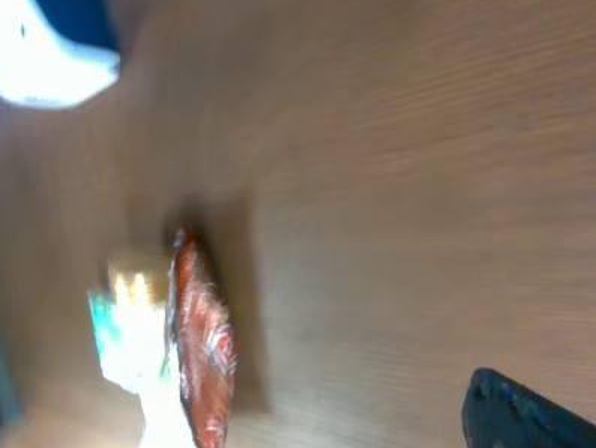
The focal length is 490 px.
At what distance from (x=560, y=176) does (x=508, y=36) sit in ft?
0.195

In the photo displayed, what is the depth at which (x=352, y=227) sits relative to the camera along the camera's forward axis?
269 mm

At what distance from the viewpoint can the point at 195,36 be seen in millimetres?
295

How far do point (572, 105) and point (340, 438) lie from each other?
0.225 m

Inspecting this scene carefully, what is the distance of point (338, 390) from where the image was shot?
0.998 ft

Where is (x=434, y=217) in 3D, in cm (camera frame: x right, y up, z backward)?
(6.3, 0.3, -24.3)

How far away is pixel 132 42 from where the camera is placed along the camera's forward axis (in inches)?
12.93

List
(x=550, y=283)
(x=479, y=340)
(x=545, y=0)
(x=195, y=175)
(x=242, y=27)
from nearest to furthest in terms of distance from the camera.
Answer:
(x=545, y=0)
(x=550, y=283)
(x=479, y=340)
(x=242, y=27)
(x=195, y=175)

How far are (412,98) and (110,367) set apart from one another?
1.112ft

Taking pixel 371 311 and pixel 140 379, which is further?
pixel 140 379

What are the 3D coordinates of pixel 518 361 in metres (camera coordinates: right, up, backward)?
(0.099, -0.062, -0.239)

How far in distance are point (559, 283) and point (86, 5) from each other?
32.0 cm

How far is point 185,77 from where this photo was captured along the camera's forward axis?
0.309 metres

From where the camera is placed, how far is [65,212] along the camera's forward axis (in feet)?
1.447

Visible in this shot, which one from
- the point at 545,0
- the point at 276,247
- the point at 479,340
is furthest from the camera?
the point at 276,247

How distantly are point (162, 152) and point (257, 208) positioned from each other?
90 millimetres

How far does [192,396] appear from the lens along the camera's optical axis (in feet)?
1.074

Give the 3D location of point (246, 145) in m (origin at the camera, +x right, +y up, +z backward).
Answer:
(-0.032, 0.048, -0.295)

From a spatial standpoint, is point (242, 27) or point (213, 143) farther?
point (213, 143)

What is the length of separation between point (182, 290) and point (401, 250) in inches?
5.60

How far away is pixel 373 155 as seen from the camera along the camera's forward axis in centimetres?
25.2

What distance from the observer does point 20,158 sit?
47.0 cm

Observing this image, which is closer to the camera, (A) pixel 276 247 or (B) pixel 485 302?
(B) pixel 485 302
